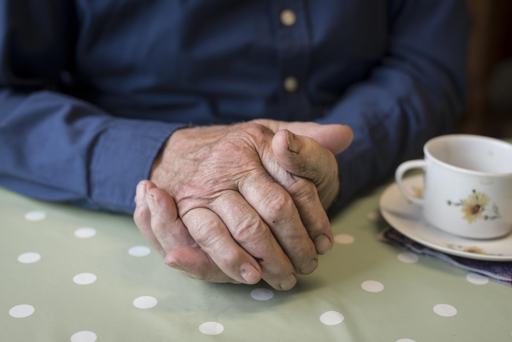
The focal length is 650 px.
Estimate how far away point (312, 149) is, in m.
0.378
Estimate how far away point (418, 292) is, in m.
0.385
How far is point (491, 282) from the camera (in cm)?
39.6
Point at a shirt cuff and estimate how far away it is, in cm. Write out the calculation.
Pixel: (125, 160)
Edge pixels: (98, 205), (149, 120)
Span in the image = √((149 − 98)² + (205 − 120)²) = 99 px
Real span ≈ 7.0 cm
Depth = focal length × real span / span in the image = 650 × 7.0 / 99 = 46.0 cm
